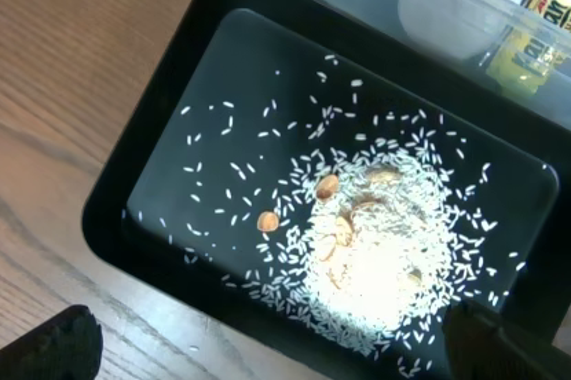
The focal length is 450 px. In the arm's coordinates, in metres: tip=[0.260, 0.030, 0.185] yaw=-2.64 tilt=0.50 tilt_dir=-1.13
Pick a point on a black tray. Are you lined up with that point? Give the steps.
Black tray: pixel (256, 30)
Where the gripper would land: (256, 234)
Offset right in the picture ≈ -0.001 m
Offset up in the picture ≈ 0.132 m
Picture right, in the arm's axes = (cos(yaw), sin(yaw)) = (cos(-2.64), sin(-2.64)) = (-0.877, -0.481)
Picture up, in the arm's axes = (-sin(yaw), cos(yaw)) = (0.481, -0.877)
Move = offset right × picture right + offset up × picture up = -0.001 × (-0.877, -0.481) + 0.132 × (0.481, -0.877) = (0.064, -0.115) m
Goal = tip + move = (0.260, 0.030) + (0.064, -0.115) = (0.324, -0.085) m
Distance to move = √(0.064² + (-0.115)²) = 0.132 m
Lined up (within 0.02 m)? 0.132 ≥ 0.02, so no
